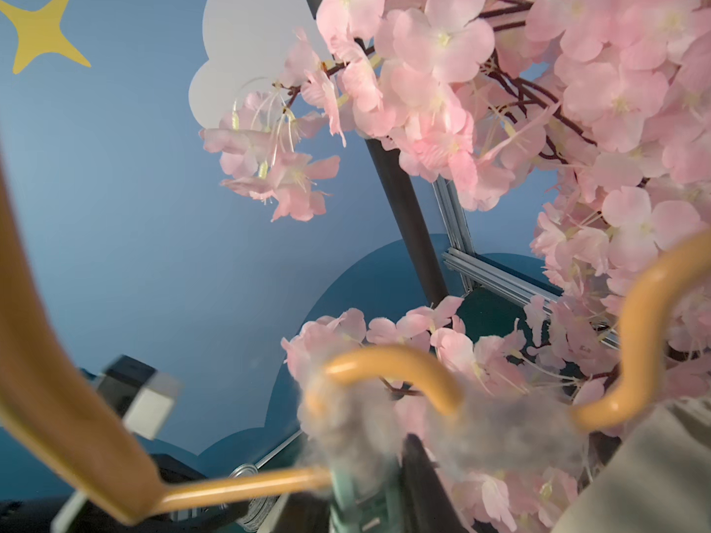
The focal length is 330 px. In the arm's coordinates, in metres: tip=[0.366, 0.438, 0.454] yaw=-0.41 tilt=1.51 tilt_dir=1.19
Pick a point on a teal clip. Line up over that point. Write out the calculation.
Teal clip: pixel (361, 516)
Spot straight below the gripper: (361, 460)
Error right in the image ≈ 0.003 m
Error up in the image ≈ -0.017 m
Image right, in the arm's axes = (cos(yaw), sin(yaw)) = (cos(-0.41), sin(-0.41)) = (0.917, -0.399)
Image up, in the arm's axes = (-sin(yaw), cos(yaw)) = (0.399, 0.917)
Move = error right × image right + error up × image up = 0.003 × (0.917, -0.399) + (-0.017) × (0.399, 0.917) = (-0.004, -0.017) m
New position = tip + move = (0.366, 0.438) + (-0.004, -0.017) = (0.362, 0.421) m
Distance to move = √((-0.004)² + (-0.017)²) = 0.017 m
Lined up before moving (within 0.02 m)? 0.017 < 0.02, so yes
